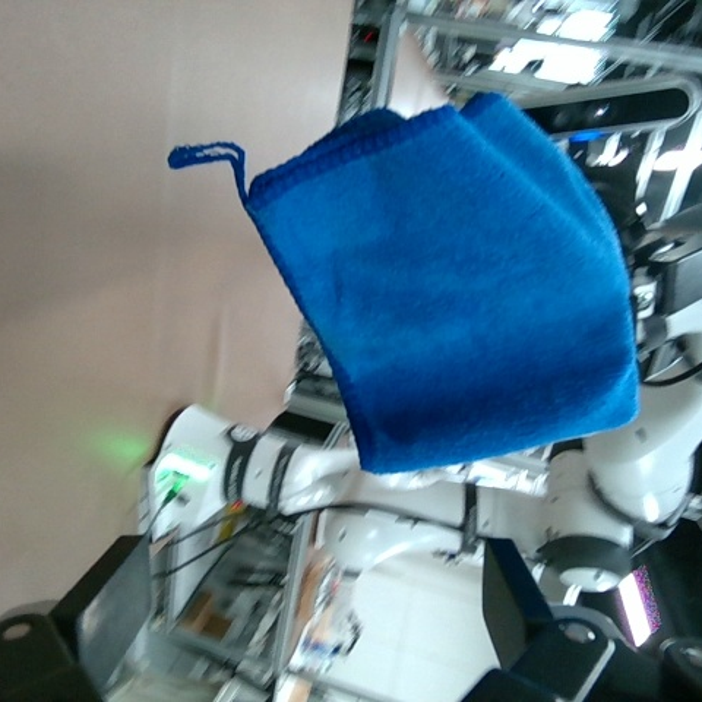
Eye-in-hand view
- Is the tool tip left of the towel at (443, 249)? Answer yes or no.
- Yes.
- Determine the axial distance between the fingertips and the towel.
- Roughly 5.6 cm.
- Homework: in the wrist camera image, how far above or below the gripper axis is the towel?
- Go 9.8 cm up.
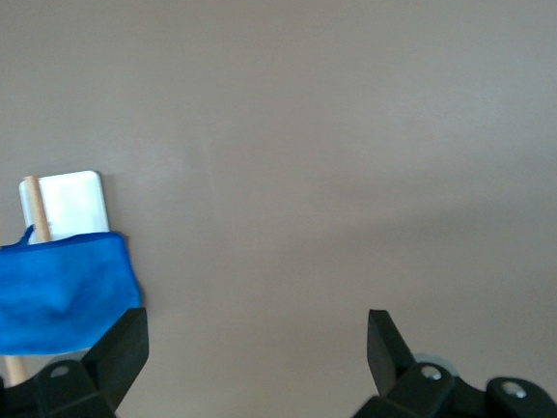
- Is the tool tip left of the cloth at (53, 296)? Answer yes or no.
- No.
- Determine the axial distance between the fingertips and the cloth.
- Roughly 25.2 cm.
